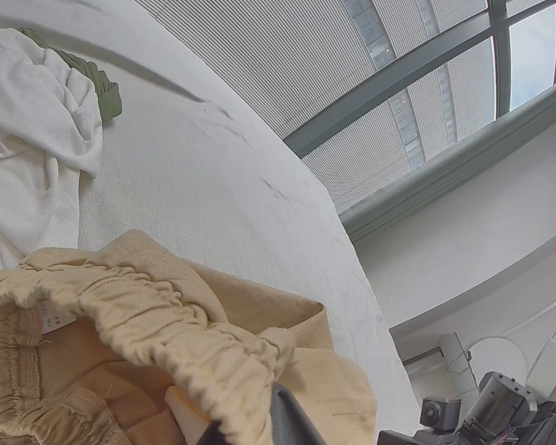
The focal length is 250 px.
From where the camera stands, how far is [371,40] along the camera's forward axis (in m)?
1.19

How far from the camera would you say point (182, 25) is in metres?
0.89

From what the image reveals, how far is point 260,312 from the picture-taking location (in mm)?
210

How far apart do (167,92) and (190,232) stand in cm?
32.4

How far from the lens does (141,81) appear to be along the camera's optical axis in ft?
1.23

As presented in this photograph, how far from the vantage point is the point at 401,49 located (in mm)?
1254

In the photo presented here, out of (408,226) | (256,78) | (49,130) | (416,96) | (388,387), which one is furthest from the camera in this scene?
(408,226)

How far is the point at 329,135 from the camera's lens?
1433 millimetres

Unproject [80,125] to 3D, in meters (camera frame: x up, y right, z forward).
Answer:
(0.088, -0.164, 0.173)

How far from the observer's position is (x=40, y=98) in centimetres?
13.2

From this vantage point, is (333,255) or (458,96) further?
(458,96)

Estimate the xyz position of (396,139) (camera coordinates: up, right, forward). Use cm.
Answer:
(56.3, 78.8, 160.8)

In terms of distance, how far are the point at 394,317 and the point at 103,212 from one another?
6.853ft

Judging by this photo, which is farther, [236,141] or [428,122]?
[428,122]

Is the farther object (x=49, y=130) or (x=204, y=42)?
(x=204, y=42)

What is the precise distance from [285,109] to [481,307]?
7.751 feet

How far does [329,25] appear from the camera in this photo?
1085 mm

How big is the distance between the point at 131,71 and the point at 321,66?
1147mm

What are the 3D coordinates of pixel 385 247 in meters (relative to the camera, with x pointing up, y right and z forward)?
(-0.192, 0.907, 2.055)

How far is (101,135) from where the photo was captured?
0.21m

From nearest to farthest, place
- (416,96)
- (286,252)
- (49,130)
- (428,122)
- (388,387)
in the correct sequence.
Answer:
(49,130) < (286,252) < (388,387) < (416,96) < (428,122)

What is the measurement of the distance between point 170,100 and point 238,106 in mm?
485

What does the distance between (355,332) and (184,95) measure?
0.68m
